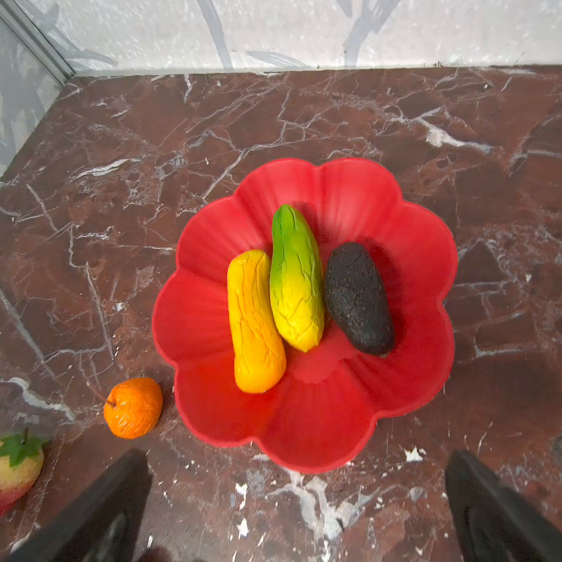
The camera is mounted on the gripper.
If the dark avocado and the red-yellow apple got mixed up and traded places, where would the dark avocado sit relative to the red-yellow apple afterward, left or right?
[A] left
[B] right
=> A
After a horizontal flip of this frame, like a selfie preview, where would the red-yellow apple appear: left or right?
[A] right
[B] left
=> A
